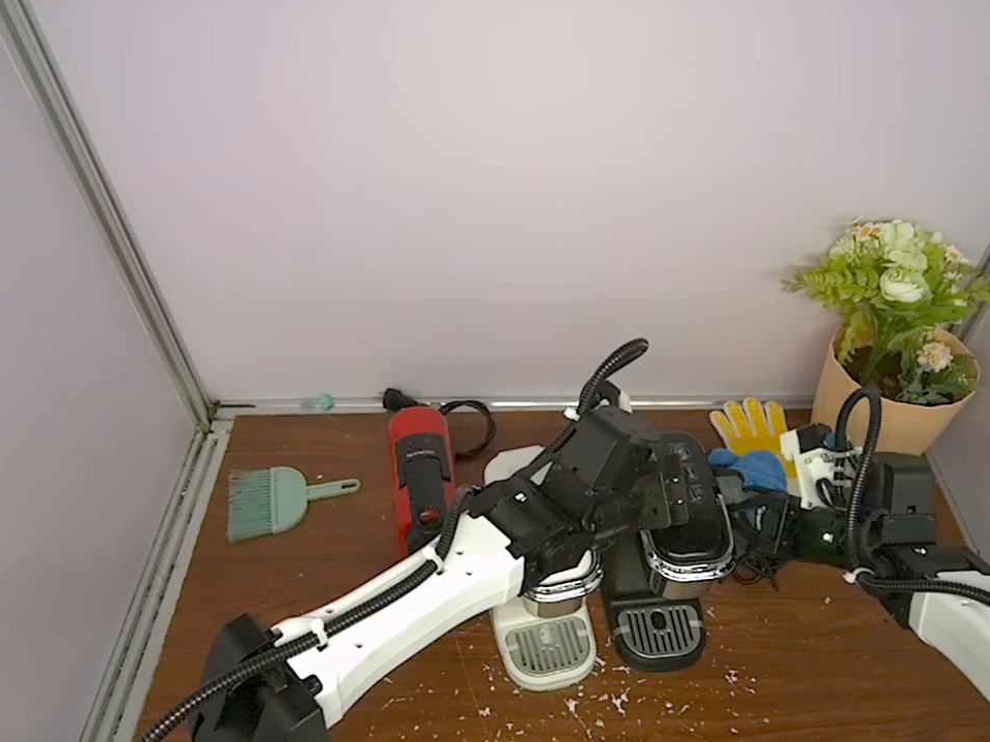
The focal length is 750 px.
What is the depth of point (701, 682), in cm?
92.8
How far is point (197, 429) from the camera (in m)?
1.272
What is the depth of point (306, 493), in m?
1.124
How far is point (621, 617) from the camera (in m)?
0.960
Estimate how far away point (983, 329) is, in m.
1.098
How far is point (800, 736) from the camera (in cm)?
88.7
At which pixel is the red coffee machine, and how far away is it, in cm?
(423, 451), 91.3 cm
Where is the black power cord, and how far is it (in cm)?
(391, 398), 124.2 cm
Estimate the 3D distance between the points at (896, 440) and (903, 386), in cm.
8.1
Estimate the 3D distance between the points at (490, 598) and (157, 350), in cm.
83.3
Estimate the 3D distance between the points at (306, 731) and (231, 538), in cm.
69.9
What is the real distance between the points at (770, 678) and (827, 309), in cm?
51.3
